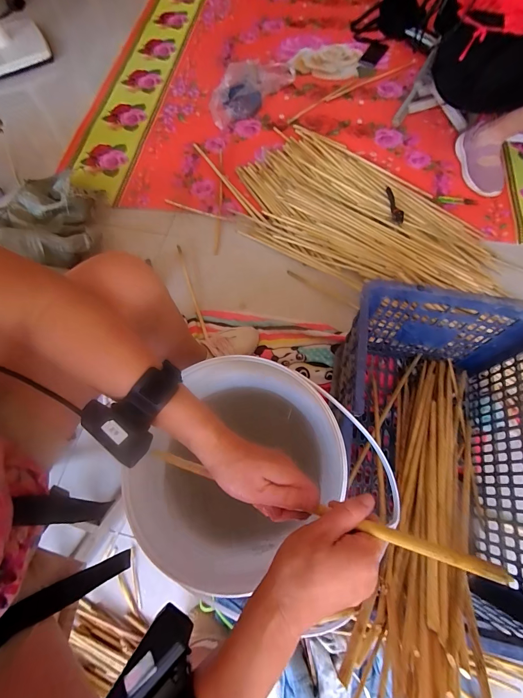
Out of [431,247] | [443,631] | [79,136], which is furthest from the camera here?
[79,136]

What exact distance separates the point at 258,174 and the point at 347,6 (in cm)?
113.3

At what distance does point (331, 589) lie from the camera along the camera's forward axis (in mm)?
235

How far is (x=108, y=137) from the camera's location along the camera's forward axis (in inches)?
46.51

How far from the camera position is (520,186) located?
992mm

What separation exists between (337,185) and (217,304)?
54.8 centimetres

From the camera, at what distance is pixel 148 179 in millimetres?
1103

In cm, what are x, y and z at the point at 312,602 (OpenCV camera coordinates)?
(3.8, 18.8, 23.1)

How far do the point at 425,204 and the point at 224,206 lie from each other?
2.067 feet

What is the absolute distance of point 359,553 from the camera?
246 mm

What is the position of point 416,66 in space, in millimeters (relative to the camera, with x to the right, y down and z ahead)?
(594, -1084, 1201)

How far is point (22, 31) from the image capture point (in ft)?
4.50

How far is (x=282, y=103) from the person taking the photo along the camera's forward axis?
1.26 metres

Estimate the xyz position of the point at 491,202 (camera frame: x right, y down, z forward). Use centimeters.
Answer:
(71.3, -45.3, 96.9)

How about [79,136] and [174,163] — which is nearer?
[174,163]

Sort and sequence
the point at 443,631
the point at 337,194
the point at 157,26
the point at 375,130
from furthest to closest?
the point at 157,26, the point at 375,130, the point at 337,194, the point at 443,631

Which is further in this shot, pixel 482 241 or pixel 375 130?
pixel 375 130

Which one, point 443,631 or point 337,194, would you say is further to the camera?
point 337,194

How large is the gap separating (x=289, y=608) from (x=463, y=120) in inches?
58.81

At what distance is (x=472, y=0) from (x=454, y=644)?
1.26 m

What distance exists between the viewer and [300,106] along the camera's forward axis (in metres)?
1.27

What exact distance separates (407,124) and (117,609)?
1651 millimetres

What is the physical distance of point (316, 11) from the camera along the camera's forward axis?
4.622ft
